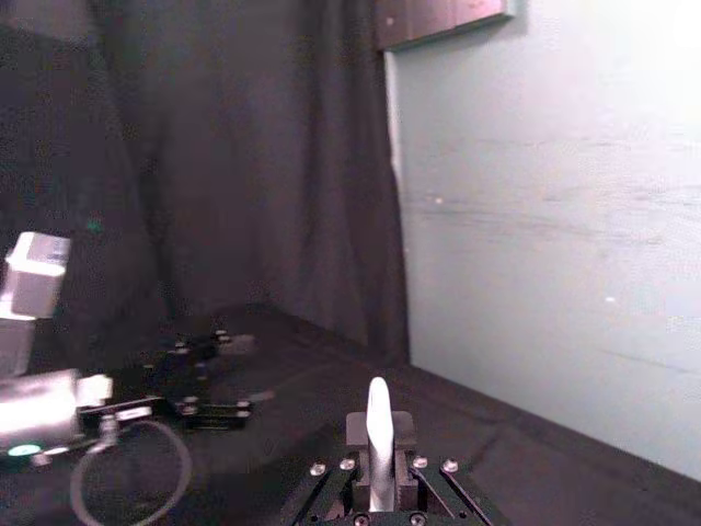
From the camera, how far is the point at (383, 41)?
83.1 cm

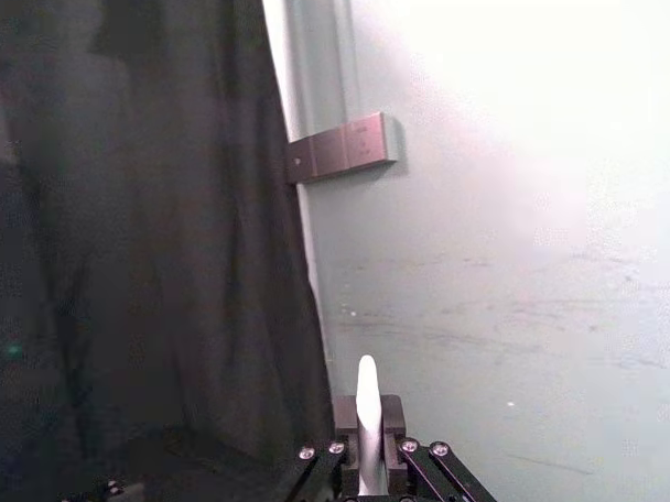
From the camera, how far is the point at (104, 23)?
81.1 cm

